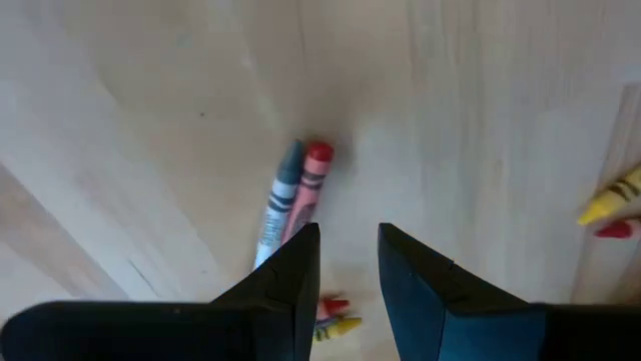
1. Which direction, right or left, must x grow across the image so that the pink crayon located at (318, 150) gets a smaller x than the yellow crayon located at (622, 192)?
right
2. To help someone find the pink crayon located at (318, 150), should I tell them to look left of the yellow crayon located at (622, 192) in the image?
yes
